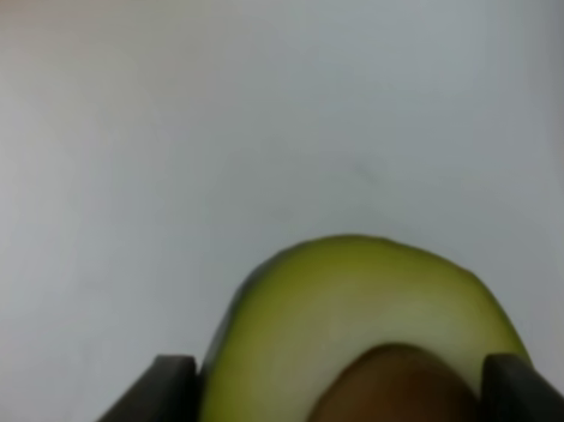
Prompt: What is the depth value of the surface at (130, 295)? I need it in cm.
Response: The estimated depth of the surface at (130, 295) from the camera is 18.1 centimeters.

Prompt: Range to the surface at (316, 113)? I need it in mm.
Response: The camera is separated from the surface at (316, 113) by 189 millimeters.

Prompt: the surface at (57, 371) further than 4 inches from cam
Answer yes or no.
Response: Yes

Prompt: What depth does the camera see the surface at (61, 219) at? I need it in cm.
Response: The camera sees the surface at (61, 219) at a depth of 17.7 centimeters.

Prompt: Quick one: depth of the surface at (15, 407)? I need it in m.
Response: From the viewpoint of this photo, the surface at (15, 407) is 0.177 meters away.

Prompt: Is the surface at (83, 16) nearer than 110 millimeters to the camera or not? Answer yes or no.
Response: No

